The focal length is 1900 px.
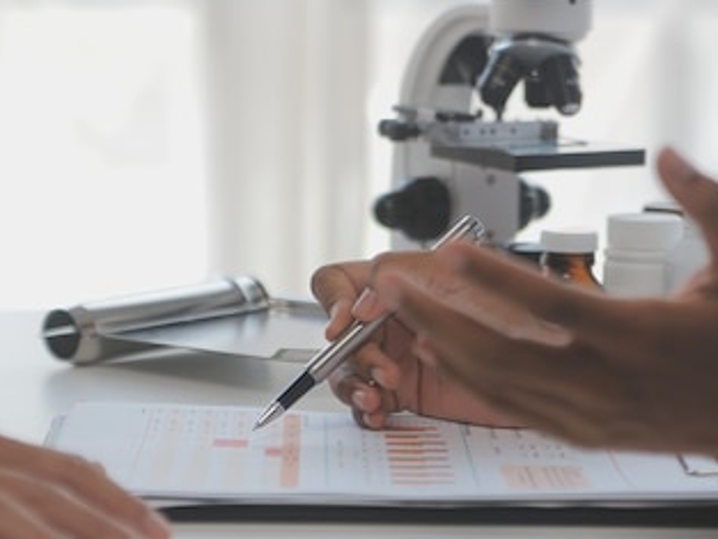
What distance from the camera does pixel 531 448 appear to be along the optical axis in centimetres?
113

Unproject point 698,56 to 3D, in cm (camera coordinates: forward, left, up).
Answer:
(280, -50, 31)

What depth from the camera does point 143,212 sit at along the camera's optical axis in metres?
2.74

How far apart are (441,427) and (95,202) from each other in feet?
5.34

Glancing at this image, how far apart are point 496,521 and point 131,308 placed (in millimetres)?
514

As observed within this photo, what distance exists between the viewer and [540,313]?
2.65 ft

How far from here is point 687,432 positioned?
2.73 ft

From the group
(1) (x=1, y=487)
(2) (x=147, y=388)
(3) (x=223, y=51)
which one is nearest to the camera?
(1) (x=1, y=487)

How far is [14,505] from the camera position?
34.9 inches

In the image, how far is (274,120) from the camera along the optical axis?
2.68 m

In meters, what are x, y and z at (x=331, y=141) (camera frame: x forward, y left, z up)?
(2.67, 0.04, 0.18)

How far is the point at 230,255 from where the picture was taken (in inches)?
107

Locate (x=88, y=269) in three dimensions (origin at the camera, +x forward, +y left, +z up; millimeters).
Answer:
(2751, 391, 0)

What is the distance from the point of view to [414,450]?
1.12m

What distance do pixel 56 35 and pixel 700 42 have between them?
3.06ft

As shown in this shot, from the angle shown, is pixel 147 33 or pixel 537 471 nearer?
pixel 537 471

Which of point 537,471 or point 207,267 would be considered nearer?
point 537,471

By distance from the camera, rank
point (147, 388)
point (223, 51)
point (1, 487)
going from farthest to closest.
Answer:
point (223, 51), point (147, 388), point (1, 487)

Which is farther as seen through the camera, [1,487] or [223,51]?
[223,51]

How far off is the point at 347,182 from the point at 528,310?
1.89 meters

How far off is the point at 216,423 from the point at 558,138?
625 millimetres

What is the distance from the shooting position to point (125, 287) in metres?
2.74

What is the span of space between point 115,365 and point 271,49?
1310 mm
